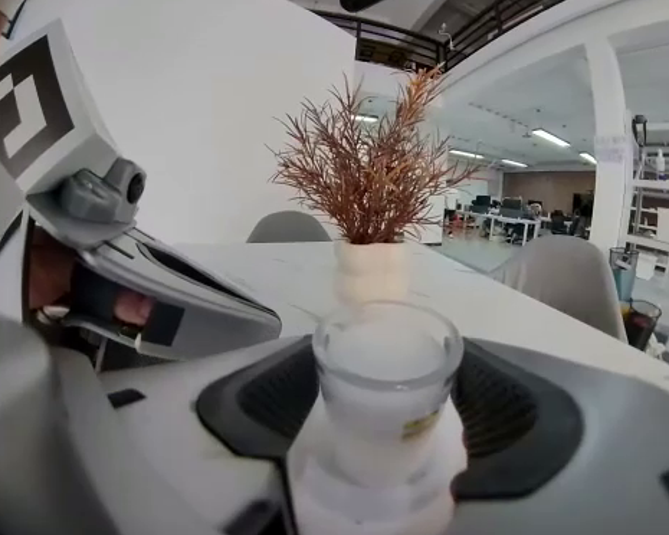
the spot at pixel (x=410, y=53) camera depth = 2.46 m
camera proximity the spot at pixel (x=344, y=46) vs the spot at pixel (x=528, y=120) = the spot at pixel (x=344, y=46)
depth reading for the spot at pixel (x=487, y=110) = 2.70 m
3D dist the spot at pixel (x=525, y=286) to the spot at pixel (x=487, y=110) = 4.23 m
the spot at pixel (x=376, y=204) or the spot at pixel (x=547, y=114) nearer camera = the spot at pixel (x=376, y=204)
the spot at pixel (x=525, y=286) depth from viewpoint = 0.51 m
